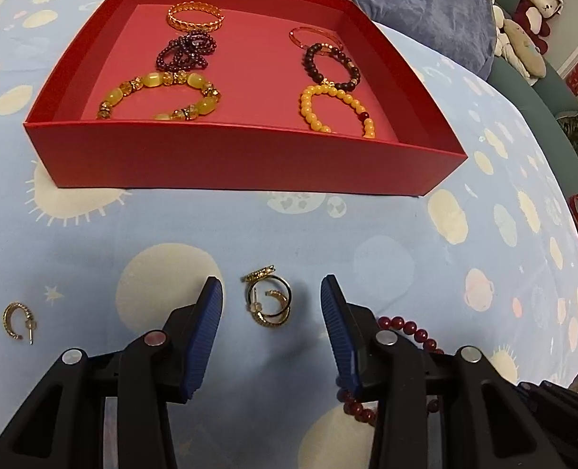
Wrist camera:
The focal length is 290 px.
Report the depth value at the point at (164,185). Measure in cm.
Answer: 13.6 cm
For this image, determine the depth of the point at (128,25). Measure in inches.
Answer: 7.2 in
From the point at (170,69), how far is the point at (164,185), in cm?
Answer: 10.3 cm
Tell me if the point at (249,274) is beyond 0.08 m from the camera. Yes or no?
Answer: Yes
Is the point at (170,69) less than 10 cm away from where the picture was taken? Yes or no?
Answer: No
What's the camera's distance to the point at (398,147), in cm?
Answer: 13.7 cm
